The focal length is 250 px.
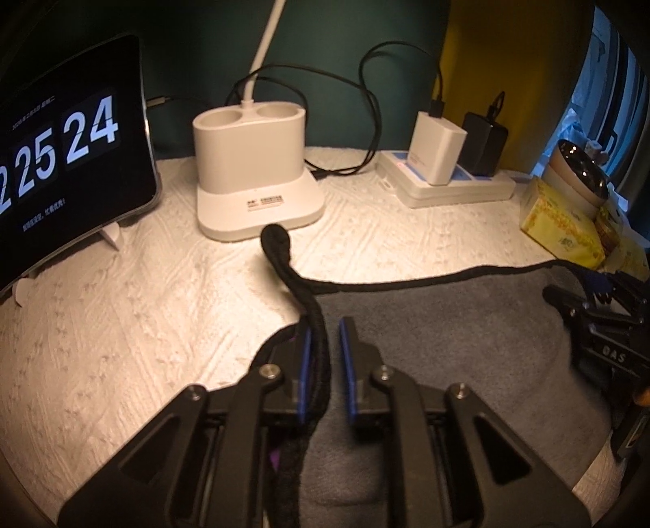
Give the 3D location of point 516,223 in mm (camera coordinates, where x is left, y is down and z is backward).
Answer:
(-229, -46, -227)

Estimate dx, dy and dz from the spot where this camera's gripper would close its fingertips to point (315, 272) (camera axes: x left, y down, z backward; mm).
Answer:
(5, -29, -28)

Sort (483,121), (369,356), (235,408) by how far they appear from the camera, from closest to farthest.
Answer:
(235,408)
(369,356)
(483,121)

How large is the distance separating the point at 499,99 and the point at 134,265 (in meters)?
0.371

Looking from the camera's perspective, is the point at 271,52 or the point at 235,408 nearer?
the point at 235,408

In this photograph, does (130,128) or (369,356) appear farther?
(130,128)

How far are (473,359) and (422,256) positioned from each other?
0.088 m

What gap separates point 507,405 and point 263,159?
0.759 feet

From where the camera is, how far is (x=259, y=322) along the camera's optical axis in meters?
0.132

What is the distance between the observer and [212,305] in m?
0.135

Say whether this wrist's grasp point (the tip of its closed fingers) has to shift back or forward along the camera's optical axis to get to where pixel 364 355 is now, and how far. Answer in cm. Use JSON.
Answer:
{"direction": "back", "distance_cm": 4.0}

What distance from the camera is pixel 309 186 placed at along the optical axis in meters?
0.203

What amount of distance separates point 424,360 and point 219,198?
0.600ft

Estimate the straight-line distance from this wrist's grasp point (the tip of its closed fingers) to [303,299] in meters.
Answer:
0.019

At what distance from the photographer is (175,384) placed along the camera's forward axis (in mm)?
101

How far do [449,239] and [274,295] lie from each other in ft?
0.496

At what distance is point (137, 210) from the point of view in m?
0.163

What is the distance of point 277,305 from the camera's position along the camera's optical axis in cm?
14.0

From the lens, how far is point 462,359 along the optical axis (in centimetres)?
11.3

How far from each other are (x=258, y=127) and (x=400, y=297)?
6.01 inches

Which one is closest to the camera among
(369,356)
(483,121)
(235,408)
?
(235,408)

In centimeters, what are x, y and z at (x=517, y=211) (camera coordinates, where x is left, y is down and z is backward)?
(-25.4, -6.7, -24.7)

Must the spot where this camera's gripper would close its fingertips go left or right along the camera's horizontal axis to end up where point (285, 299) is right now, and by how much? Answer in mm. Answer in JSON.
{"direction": "left", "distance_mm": 22}

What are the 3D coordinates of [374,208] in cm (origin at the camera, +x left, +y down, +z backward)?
(-4.5, -4.7, -20.9)

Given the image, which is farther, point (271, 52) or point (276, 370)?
point (271, 52)

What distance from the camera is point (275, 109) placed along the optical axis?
0.588 ft

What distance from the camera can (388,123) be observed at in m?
0.233
